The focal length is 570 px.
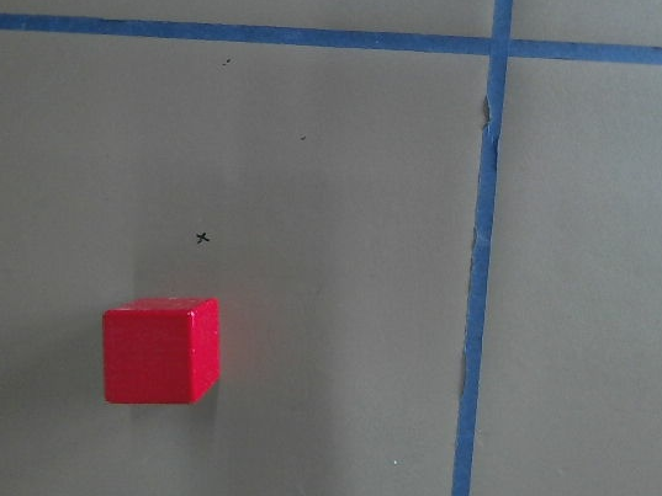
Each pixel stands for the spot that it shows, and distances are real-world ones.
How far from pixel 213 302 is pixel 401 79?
0.172 meters

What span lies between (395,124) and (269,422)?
19.4 centimetres

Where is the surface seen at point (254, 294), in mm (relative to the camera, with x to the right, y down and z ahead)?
(-46, 28, 344)

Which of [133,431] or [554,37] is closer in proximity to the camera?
[554,37]

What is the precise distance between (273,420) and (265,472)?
32mm

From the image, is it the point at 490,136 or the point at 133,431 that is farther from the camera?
the point at 133,431

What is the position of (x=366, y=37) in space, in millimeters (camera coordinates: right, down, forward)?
(21, -124, 330)

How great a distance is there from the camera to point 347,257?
33.9 centimetres

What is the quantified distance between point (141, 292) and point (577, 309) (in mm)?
259

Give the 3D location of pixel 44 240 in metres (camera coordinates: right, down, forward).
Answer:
(-0.176, -0.005, 0.350)

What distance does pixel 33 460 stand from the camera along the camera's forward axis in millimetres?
358

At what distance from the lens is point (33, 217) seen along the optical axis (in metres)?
0.349

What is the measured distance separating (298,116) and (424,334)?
14.9 cm

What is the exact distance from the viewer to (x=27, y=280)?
1.154 feet

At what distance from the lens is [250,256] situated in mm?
342

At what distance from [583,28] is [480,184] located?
0.106 m

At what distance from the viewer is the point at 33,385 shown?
1.165 ft

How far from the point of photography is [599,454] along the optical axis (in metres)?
0.337

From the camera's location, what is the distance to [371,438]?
1.128ft

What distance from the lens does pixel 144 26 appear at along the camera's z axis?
338mm
